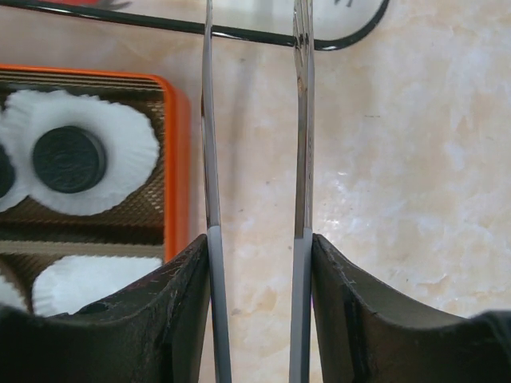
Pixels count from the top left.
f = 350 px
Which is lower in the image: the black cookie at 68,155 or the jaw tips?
the jaw tips
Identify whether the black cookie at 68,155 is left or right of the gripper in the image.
left
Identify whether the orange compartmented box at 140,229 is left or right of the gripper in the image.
left
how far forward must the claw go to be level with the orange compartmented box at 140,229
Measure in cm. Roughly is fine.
6
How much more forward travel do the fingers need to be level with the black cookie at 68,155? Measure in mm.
92
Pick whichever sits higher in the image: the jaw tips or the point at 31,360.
the jaw tips
